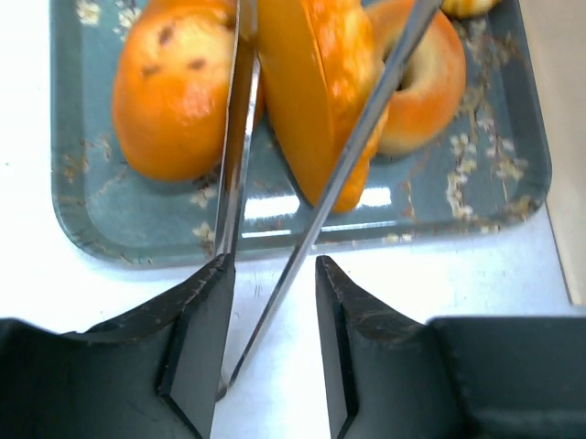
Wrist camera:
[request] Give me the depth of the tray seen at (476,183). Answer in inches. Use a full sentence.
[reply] The tray seen at (476,183) is at a depth of 9.5 in.
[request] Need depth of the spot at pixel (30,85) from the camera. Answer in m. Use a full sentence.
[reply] Looking through the camera, the spot at pixel (30,85) is about 0.228 m away.
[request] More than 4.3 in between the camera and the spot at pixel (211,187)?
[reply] yes
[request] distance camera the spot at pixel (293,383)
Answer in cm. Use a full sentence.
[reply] The range from the camera to the spot at pixel (293,383) is 21.6 cm.
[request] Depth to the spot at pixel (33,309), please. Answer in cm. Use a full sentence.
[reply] The range from the camera to the spot at pixel (33,309) is 20.9 cm.
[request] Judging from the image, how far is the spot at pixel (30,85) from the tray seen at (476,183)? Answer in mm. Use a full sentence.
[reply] The segment joining the spot at pixel (30,85) and the tray seen at (476,183) has a length of 299 mm.
